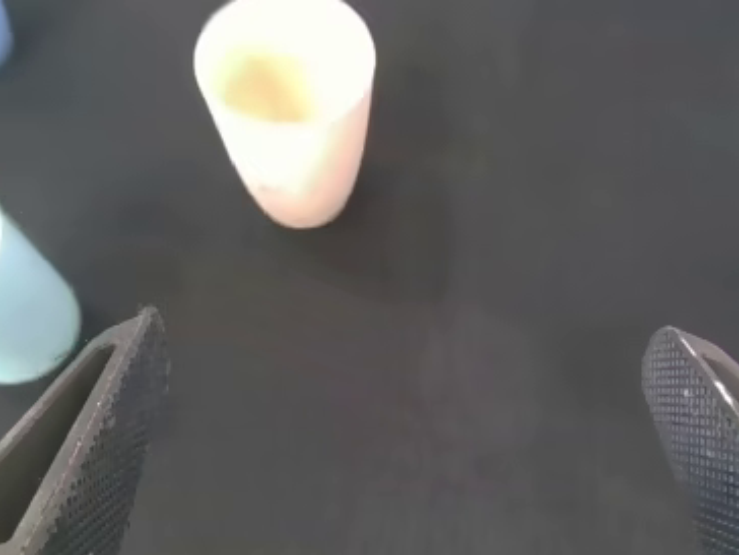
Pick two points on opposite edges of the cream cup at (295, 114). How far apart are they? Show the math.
Physical size ≈ 6.8 cm
Edges: (212, 114), (368, 114)
Apparent size = 368 - 212 = 156 px
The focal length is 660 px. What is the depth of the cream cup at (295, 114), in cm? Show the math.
Distance from the camera = focal length · physical size / apparent size = 660 · 6.8 / 156 = 28.8 cm
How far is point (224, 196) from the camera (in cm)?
38.3
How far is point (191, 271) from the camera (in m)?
0.368
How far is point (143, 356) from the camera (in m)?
0.116
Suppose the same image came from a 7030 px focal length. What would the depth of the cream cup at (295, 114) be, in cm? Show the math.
Distance from the camera = focal length · physical size / apparent size = 7030 · 6.8 / 156 = 306.4 cm
